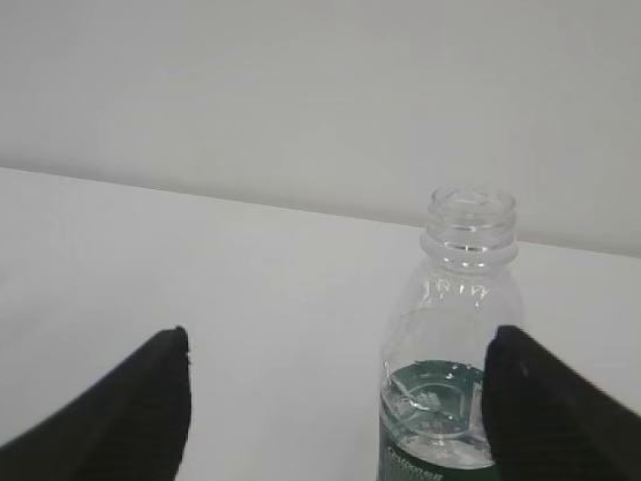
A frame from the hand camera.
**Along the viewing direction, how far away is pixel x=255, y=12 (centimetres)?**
49.9 cm

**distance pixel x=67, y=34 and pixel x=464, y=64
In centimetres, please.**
38.3 cm

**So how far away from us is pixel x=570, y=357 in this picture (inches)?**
14.8 in

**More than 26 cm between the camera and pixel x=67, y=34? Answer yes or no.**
yes

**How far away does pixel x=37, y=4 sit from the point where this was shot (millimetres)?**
555 mm

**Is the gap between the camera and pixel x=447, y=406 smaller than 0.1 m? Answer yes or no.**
no

